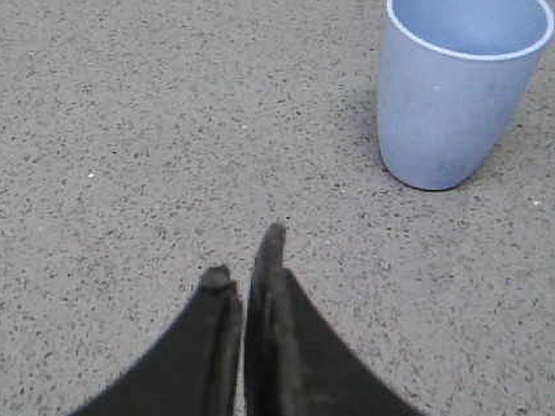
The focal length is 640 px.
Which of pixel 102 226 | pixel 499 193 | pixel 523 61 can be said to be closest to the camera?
pixel 523 61

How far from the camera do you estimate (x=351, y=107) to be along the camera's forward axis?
1.374ft

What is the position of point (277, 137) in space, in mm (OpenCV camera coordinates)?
(0, -45, 399)

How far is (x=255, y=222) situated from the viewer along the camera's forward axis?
0.355 meters

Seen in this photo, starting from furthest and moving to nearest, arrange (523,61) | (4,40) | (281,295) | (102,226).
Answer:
(4,40)
(102,226)
(523,61)
(281,295)

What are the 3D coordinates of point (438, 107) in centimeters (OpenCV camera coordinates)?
(7.8, -4.9, 31.0)

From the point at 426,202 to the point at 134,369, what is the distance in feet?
1.007

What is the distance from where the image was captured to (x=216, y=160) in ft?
1.262

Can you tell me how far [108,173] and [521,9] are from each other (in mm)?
243

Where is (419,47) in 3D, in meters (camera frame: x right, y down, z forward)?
(0.065, -0.074, 0.291)

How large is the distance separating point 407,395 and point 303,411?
236 mm

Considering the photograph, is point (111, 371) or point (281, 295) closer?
point (281, 295)

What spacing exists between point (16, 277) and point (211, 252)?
0.330 feet

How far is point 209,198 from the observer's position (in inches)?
14.41

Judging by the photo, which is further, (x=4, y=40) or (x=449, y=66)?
(x=4, y=40)

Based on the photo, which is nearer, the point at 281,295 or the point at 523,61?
the point at 281,295

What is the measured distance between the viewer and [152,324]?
0.313 meters

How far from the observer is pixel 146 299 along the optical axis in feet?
1.056

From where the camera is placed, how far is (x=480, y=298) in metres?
0.328

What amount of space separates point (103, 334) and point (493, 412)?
181mm

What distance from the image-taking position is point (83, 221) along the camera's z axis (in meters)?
0.353

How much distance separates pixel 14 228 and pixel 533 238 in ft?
0.926

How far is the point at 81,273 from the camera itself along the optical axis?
0.331m
